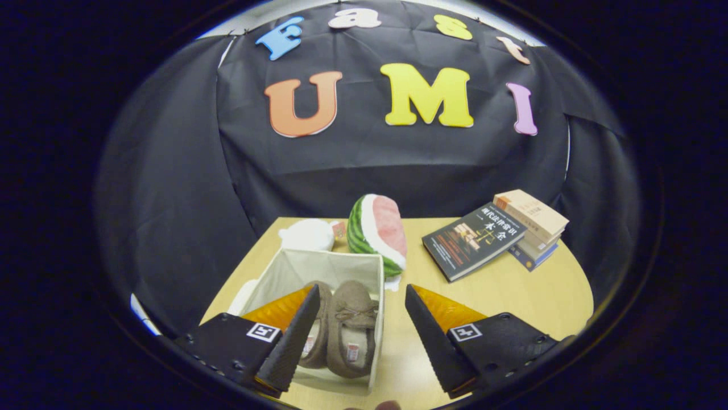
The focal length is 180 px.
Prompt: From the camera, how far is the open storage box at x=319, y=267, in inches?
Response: 12

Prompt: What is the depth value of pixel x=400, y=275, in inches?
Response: 16

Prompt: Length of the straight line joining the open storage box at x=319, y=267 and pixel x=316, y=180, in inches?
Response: 20

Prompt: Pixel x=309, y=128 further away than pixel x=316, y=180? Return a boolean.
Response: false

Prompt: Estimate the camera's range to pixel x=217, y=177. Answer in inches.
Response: 25

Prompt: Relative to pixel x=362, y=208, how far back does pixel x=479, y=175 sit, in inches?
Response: 9

